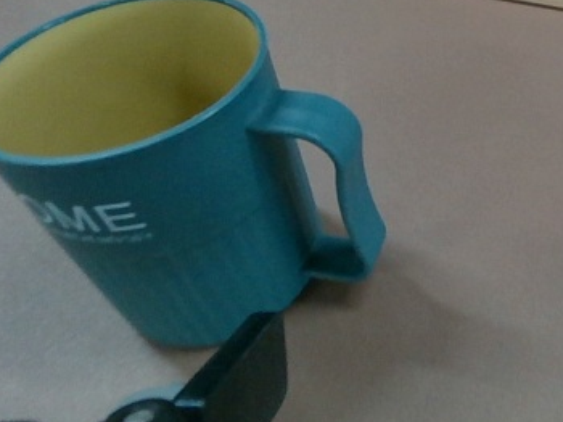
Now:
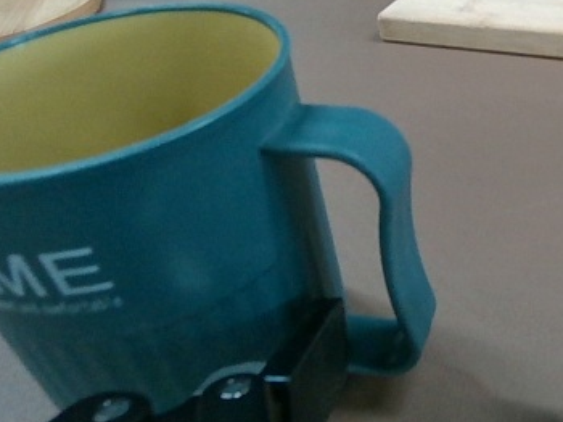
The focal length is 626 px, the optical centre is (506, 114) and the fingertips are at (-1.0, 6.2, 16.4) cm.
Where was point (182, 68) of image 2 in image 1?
[178, 46]
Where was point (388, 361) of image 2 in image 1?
[348, 271]
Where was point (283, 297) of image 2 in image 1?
[268, 226]
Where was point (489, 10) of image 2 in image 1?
out of view
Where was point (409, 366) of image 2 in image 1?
[364, 275]
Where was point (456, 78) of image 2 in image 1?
[424, 18]
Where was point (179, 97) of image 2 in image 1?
[178, 68]
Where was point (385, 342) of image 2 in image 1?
[346, 257]
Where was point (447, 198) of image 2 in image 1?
[408, 134]
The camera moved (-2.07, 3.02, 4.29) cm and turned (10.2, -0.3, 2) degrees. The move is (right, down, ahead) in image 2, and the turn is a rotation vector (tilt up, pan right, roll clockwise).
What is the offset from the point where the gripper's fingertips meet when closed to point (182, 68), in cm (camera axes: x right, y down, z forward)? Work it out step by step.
Same point in image 1: (178, 46)
Lens distortion: small
Without the rotation = (178, 46) rotated by (-10.2, 0.3, -2) degrees = (183, 169)
Disparity in y = 169 − 68 = 101 px
Pixels from centre = 169 − 114 = 55 px
Depth = (focal length × move down − pixels from centre × move ahead) ÷ disparity = (626 × 3.02 − 55 × 4.29) ÷ 101 = (1890.52 − 235.95) ÷ 101 = 1654.57 ÷ 101 = 16.4 cm
Right of the camera = (x − centre x) × depth ÷ focal length = (182 − 506) × 16.4 ÷ 626 = -8.5 cm
Down from the camera = (y − centre y) × depth ÷ focal length = (68 − 114) × 16.4 ÷ 626 = -1.2 cm
From the fingertips = (right, down, depth) − fingertips = (-8.5, -1.2, 16.4) − (-1.0, 6.2, 16.4) = (-7.5, -7.4, 0.0) cm
Between the fingers? no
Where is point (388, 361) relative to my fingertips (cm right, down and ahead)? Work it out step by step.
Same point in image 1: (348, 271)
Lens distortion: small
Without the rotation = (348, 271) rotated by (-10.2, 0.3, -2) degrees = (349, 402)
Disparity in y = 402 − 361 = 41 px
Pixels from centre = 402 − 114 = 288 px
Depth = (focal length × move down − pixels from centre × move ahead) ÷ disparity = (626 × 3.02 − 288 × 4.29) ÷ 41 = (1890.52 − 1235.52) ÷ 41 = 655 ÷ 41 = 16.0 cm
Right of the camera = (x − centre x) × depth ÷ focal length = (388 − 506) × 16.0 ÷ 626 = -3.0 cm
Down from the camera = (y − centre y) × depth ÷ focal length = (361 − 114) × 16.0 ÷ 626 = 6.3 cm
From the fingertips = (right, down, depth) − fingertips = (-3.0, 6.3, 16.0) − (-1.0, 6.2, 16.4) = (-2.0, 0.1, -0.4) cm
Between the fingers? yes
